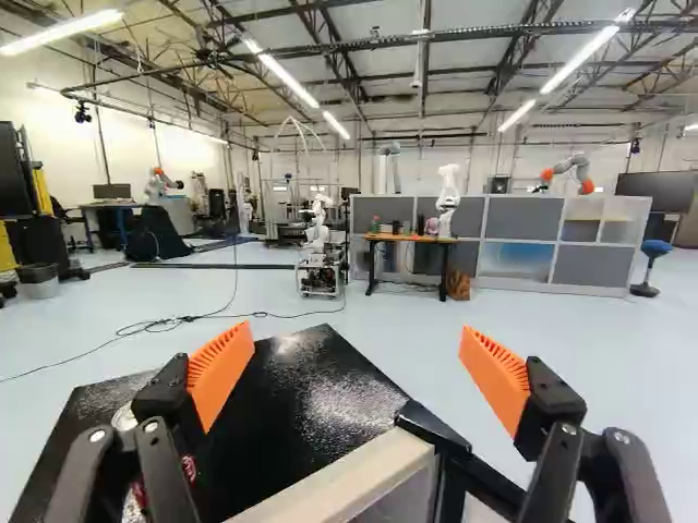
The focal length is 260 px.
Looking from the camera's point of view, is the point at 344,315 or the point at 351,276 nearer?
the point at 344,315

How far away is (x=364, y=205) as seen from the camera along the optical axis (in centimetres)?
353.1

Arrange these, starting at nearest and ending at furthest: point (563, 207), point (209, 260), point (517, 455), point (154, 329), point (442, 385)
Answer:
point (517, 455) < point (442, 385) < point (154, 329) < point (563, 207) < point (209, 260)

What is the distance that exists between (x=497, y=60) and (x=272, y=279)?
22.309ft

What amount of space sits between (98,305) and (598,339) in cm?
484.9

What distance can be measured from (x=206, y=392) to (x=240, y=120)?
31.073 ft

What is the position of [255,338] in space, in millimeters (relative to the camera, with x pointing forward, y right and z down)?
(2168, -858, 533)

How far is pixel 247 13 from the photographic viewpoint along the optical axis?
4.13m

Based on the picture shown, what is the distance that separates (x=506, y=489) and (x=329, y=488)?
0.639 ft

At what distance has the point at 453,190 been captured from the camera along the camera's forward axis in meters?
2.60

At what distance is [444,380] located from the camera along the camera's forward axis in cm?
166.9

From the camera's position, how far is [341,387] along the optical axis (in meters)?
0.44

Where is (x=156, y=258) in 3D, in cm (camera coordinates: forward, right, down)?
(468.9, -366.2, -28.1)

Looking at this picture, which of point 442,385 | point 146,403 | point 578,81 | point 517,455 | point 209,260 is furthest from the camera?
point 578,81

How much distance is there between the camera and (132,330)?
222.4 cm

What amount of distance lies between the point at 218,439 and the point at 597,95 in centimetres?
968.2

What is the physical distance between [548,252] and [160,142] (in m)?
8.47

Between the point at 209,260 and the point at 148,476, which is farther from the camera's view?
the point at 209,260

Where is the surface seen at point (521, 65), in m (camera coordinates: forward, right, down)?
(5.132, 3.272, -4.203)

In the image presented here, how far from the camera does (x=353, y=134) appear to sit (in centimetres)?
736.2

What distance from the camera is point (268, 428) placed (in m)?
0.36

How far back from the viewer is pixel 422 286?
359.6cm
